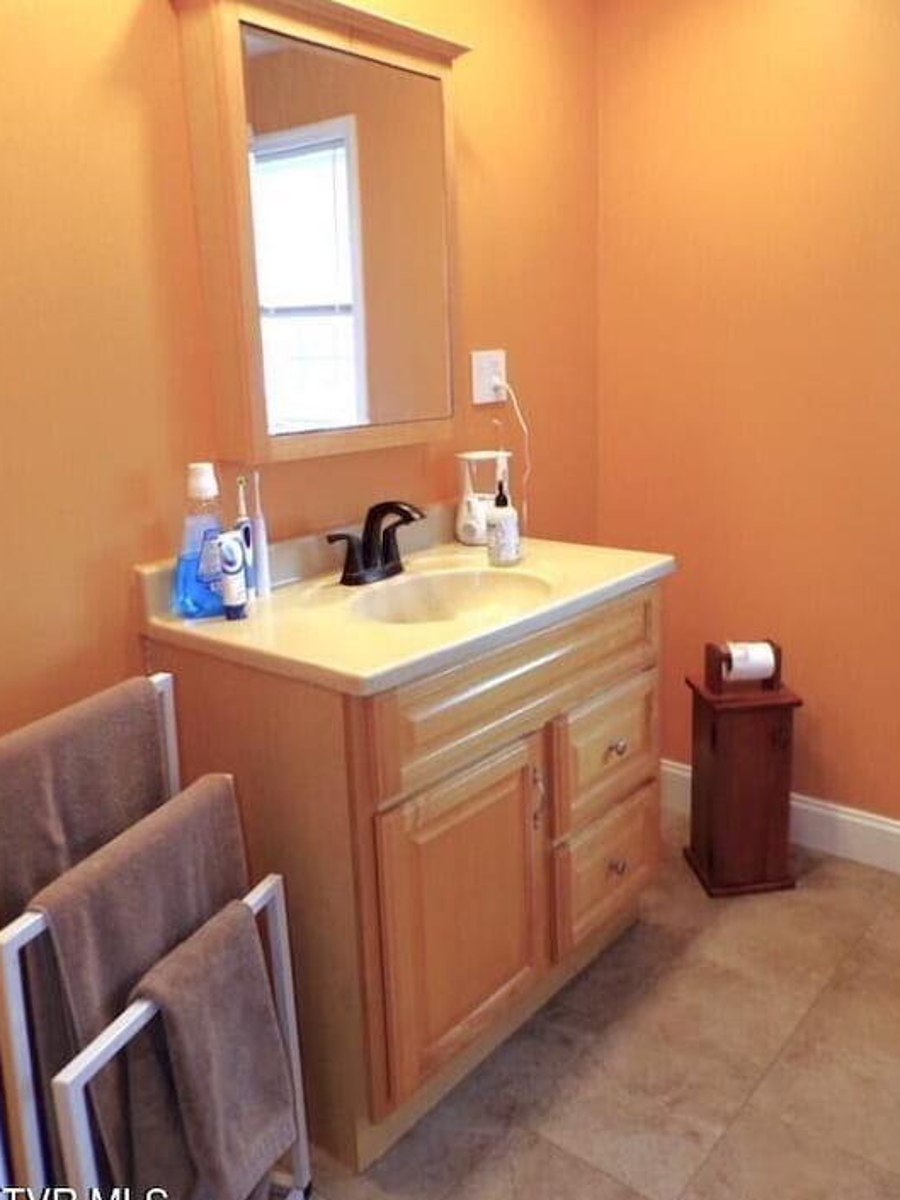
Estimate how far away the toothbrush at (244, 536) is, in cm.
175.1
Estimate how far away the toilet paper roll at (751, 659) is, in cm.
231.4
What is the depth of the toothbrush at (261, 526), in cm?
176.7
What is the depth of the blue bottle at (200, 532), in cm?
165.2
